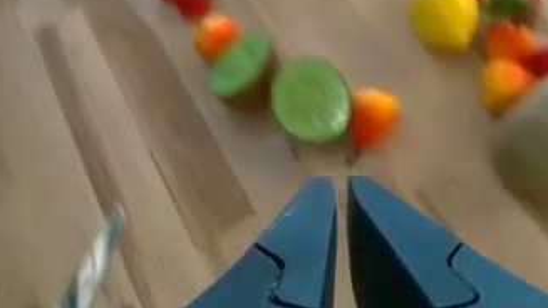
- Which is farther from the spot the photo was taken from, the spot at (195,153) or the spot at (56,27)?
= spot at (56,27)
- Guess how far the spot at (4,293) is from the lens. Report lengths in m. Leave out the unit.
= 0.357
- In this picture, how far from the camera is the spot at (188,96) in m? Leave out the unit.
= 0.384
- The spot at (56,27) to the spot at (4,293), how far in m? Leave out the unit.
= 0.204
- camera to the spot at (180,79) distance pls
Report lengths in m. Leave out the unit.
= 0.390
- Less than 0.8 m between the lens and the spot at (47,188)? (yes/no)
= yes
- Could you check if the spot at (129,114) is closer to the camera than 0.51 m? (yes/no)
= yes
